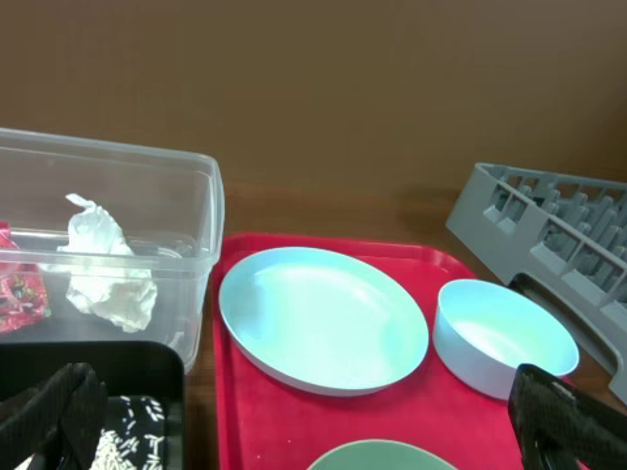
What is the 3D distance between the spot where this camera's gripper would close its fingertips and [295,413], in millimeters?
219

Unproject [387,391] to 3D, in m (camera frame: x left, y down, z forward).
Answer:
(-0.057, 0.122, 0.331)

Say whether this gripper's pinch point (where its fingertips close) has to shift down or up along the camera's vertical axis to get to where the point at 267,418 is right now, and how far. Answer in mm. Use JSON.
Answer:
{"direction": "down", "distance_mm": 91}

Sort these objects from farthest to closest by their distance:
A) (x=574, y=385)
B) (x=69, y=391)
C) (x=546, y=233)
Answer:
(x=546, y=233) → (x=574, y=385) → (x=69, y=391)

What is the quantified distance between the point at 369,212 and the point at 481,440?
1.210 feet

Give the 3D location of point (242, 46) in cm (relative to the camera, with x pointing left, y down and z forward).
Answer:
(9.0, -23.8, 53.2)

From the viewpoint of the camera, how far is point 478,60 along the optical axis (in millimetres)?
609

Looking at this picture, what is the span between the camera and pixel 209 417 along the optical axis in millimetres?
280

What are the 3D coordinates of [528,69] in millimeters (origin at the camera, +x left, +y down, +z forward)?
(-320, -246, 631)

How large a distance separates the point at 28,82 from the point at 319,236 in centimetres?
39.8

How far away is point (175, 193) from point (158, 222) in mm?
38

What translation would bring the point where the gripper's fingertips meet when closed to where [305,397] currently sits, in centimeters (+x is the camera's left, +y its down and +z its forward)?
(0.4, 8.5, 21.4)

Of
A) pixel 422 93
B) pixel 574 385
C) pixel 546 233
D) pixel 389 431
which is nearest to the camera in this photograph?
pixel 389 431

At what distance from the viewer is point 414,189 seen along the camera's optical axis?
2.278ft

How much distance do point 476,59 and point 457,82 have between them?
1.53 inches

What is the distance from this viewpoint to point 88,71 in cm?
50.9

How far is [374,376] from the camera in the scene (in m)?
0.335

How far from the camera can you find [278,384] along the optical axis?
31.3cm

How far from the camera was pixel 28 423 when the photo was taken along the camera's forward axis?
70 millimetres

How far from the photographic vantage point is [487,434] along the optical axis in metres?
0.315

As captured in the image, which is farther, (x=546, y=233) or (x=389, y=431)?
(x=546, y=233)

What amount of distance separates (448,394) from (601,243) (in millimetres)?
426

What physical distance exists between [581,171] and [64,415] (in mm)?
862

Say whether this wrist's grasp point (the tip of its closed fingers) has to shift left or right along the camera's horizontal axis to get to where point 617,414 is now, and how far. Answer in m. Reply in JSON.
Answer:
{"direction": "right", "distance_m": 0.052}

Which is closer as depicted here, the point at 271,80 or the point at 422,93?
the point at 271,80

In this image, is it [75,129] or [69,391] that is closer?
[69,391]

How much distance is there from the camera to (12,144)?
0.358 meters
